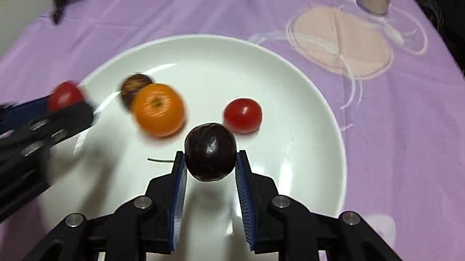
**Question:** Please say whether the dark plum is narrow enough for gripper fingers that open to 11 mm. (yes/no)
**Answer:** no

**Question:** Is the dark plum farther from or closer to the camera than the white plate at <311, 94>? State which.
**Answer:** closer

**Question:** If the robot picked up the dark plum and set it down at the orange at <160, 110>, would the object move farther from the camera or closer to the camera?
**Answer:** farther

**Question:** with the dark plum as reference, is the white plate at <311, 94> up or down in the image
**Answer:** up

